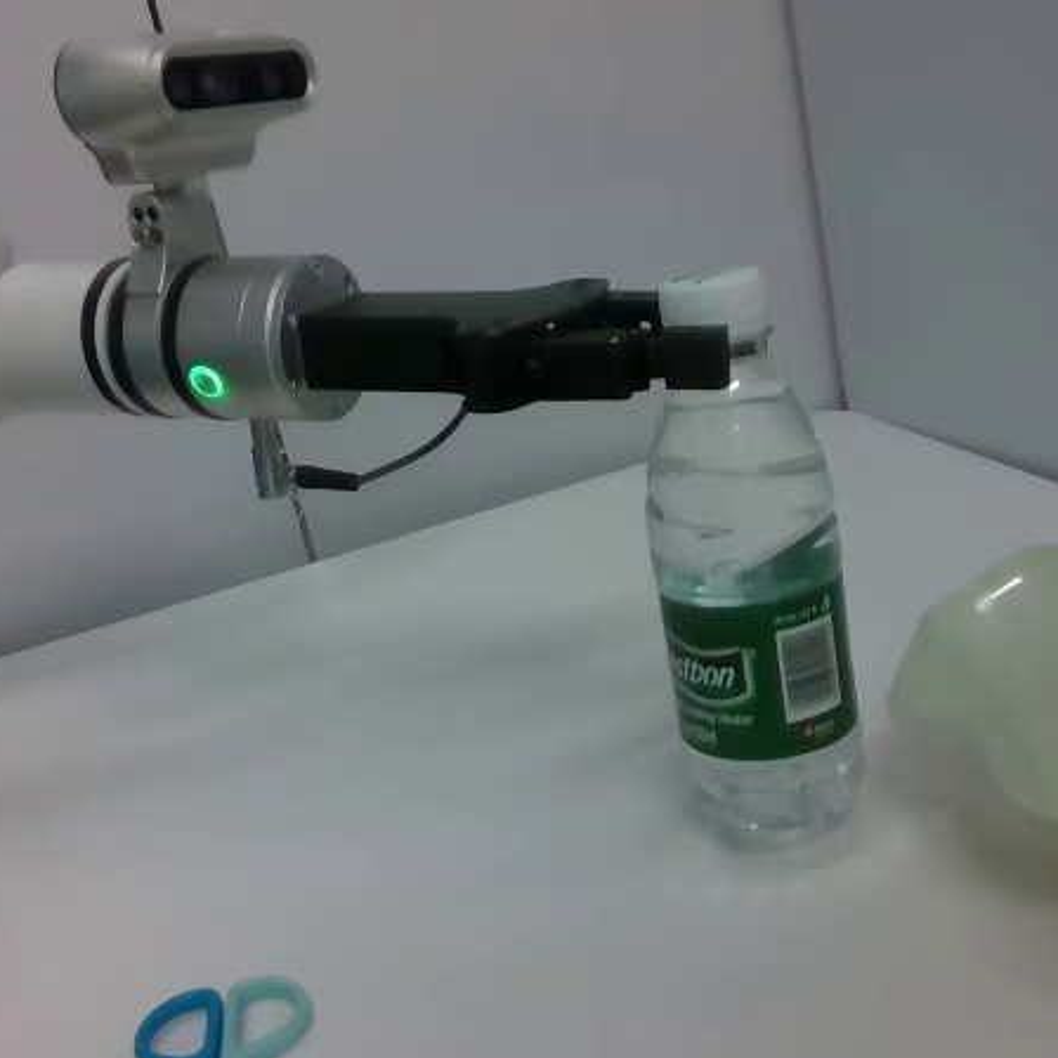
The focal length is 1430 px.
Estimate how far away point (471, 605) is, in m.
0.74
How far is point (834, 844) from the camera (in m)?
0.48
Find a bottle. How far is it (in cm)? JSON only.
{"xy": [742, 490], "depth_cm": 43.7}
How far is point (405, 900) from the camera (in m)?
0.50
